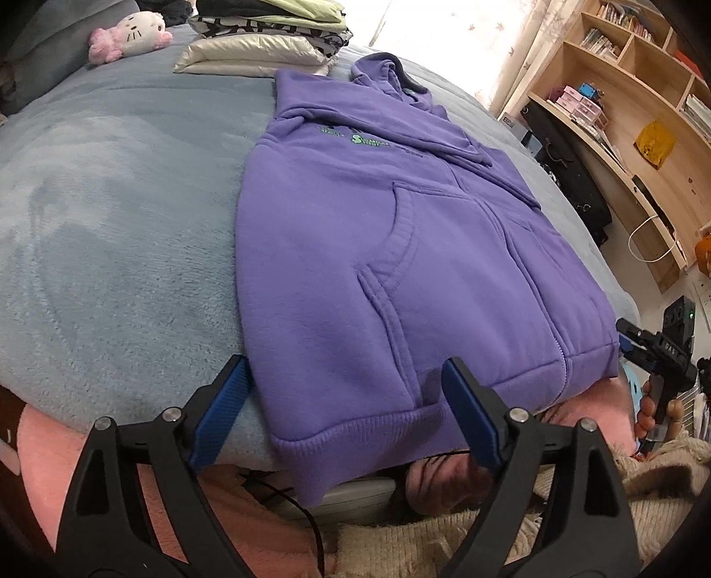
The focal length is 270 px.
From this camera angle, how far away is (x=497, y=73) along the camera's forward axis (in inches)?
45.43

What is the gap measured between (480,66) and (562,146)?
0.704 meters

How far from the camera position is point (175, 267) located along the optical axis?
0.431ft

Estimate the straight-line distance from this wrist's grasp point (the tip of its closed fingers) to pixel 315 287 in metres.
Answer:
0.037

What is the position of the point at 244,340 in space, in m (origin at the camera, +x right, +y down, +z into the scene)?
(-0.047, 0.026, 0.115)

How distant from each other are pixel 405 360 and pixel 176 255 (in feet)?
0.461

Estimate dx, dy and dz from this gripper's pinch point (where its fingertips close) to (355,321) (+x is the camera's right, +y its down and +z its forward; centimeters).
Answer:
(0.3, -1.6, 0.1)

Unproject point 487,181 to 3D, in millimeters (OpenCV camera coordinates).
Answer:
(249, -180, 425)

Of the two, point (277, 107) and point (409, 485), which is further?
point (409, 485)

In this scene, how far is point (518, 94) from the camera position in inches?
48.27

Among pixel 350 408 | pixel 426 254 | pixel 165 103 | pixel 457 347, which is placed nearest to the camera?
pixel 350 408

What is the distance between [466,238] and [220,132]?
0.279 meters

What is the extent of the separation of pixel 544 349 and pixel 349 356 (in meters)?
0.166

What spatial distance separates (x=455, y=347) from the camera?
14.4 centimetres

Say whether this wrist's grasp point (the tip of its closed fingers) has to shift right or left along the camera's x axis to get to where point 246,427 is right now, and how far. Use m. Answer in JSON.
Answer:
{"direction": "left", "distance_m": 0.044}

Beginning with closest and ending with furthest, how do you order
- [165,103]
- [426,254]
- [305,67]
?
[426,254] < [165,103] < [305,67]

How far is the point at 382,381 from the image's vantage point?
0.119 m

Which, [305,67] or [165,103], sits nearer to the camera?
[165,103]

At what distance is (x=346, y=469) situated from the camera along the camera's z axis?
0.105m

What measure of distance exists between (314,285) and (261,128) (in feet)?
0.790

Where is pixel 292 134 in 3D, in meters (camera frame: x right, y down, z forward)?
(-0.064, -0.168, 0.276)

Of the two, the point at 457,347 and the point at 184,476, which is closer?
the point at 184,476

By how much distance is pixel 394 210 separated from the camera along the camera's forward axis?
0.753ft

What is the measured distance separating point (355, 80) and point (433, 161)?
300mm

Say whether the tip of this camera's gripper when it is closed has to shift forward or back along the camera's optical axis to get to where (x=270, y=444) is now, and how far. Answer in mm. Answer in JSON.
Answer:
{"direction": "back", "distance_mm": 29}

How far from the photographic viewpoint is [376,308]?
0.465 ft

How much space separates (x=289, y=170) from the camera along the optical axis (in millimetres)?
217
